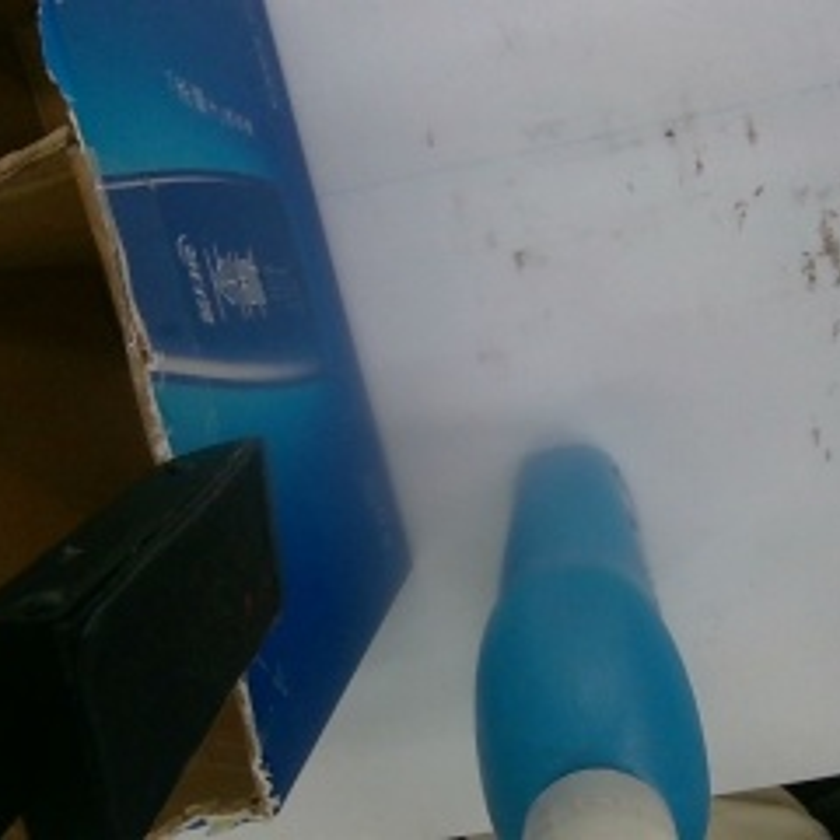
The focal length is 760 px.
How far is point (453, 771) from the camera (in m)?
0.359
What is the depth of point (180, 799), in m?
0.183
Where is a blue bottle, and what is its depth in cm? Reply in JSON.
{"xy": [586, 712], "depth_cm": 16.0}
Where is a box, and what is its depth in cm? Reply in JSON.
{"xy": [71, 323], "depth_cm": 28.3}
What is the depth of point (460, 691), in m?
0.350
